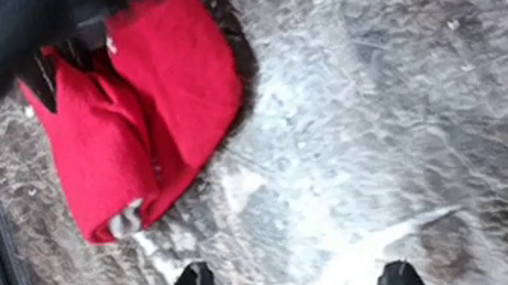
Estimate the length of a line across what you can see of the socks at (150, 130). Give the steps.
Physical span: about 5.3 cm
Endpoints: (107, 45), (183, 192)
Apparent span = sqrt((183 - 107)^2 + (192 - 45)^2) = 165 px
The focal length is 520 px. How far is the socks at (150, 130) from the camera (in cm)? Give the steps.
Depth = focal length * physical span / apparent span = 520 * 5.3 / 165 = 16.7 cm
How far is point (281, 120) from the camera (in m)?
0.15
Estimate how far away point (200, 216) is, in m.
0.16
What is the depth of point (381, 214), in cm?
13.6
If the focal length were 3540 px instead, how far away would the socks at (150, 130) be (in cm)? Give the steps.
Depth = focal length * physical span / apparent span = 3540 * 5.3 / 165 = 113.7 cm
